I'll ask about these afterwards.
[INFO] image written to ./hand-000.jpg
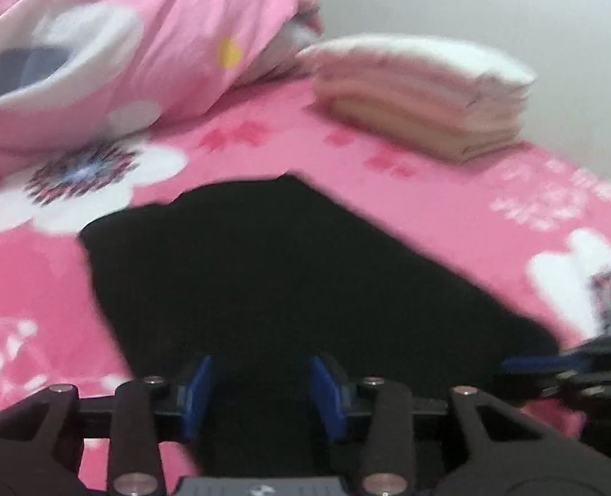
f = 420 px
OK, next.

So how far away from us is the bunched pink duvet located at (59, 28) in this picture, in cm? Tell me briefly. About 35.4 centimetres.
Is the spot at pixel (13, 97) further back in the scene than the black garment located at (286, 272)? yes
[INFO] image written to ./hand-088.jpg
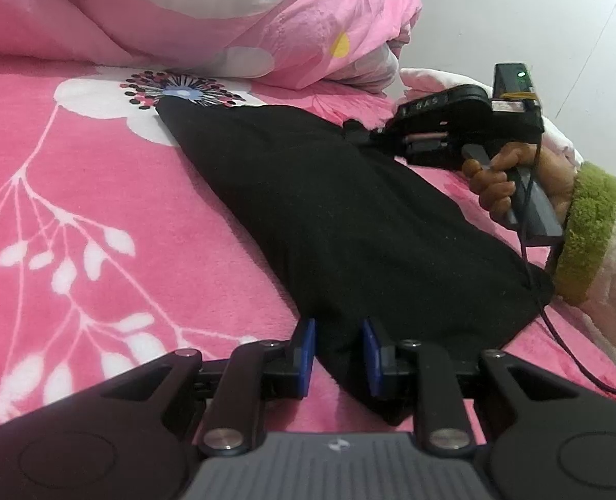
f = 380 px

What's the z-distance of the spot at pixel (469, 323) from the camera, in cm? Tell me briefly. Maybe 19.1 centimetres.
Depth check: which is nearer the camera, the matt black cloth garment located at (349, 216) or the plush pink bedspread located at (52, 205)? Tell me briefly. That's the plush pink bedspread.
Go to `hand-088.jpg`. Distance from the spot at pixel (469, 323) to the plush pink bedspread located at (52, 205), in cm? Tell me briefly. My estimate is 22.5 centimetres.
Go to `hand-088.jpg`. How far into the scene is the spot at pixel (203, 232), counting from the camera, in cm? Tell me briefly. Maybe 19.1 centimetres.
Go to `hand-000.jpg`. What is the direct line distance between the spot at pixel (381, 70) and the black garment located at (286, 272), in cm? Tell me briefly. Close to 39.4 centimetres.
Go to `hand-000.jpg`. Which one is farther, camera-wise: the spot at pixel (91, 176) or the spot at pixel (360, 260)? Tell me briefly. The farther one is the spot at pixel (91, 176).
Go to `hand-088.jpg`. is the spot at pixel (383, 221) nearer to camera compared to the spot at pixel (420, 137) yes
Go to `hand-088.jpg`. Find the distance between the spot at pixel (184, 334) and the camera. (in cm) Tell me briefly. 13.7 centimetres from the camera.
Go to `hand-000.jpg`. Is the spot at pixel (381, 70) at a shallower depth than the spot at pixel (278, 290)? no
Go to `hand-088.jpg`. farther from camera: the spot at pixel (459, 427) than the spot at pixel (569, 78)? no
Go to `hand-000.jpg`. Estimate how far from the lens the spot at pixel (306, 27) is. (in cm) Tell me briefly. Close to 88.1 centimetres.
